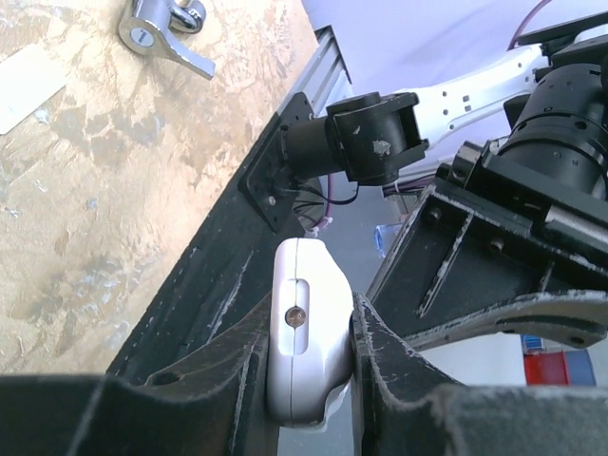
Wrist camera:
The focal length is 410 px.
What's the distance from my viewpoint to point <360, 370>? 8.4 centimetres
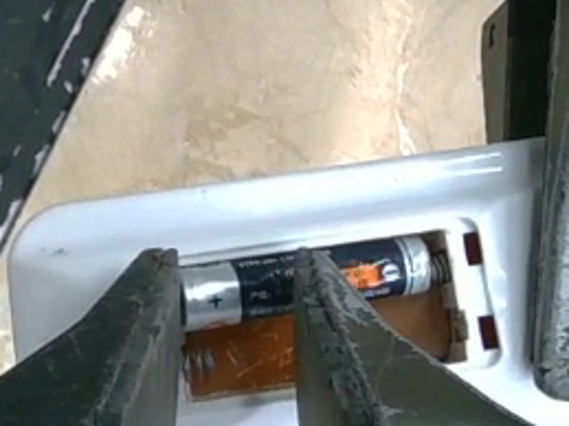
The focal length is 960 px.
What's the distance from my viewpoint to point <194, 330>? 15.1 centimetres
